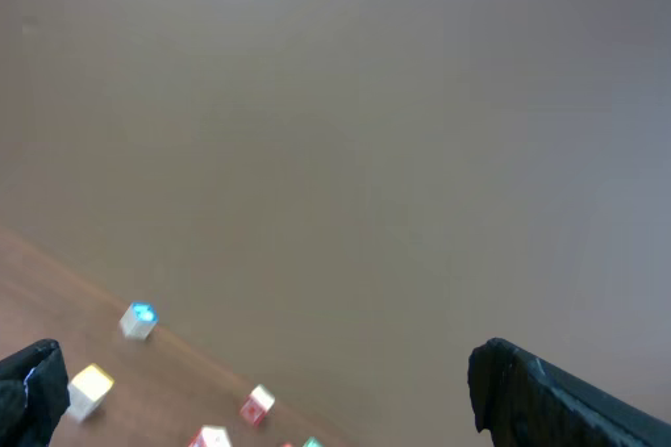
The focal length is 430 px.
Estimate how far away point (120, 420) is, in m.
0.428
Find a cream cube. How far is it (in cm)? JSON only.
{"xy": [88, 387], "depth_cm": 39.9}
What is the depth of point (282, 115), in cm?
54.4
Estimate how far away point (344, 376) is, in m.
0.631
